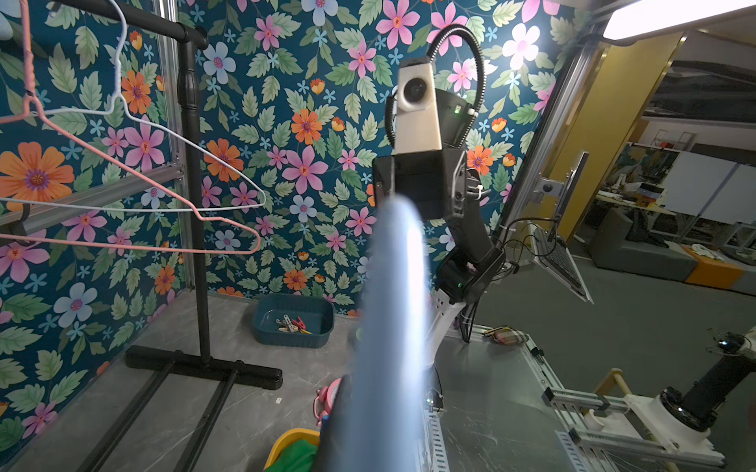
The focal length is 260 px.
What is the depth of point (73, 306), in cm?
57.8
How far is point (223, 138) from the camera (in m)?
0.812
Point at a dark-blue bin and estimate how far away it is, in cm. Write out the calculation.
Position in the image: (313, 308)
Endpoints: (254, 316), (333, 324)
Apparent span = sqrt((333 - 254)^2 + (324 - 316)^2) = 79 px
Physical span ≈ 25.9 cm
Distance = focal length * physical span / apparent span = 260 * 25.9 / 79 = 85.2 cm
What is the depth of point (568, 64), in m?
0.693
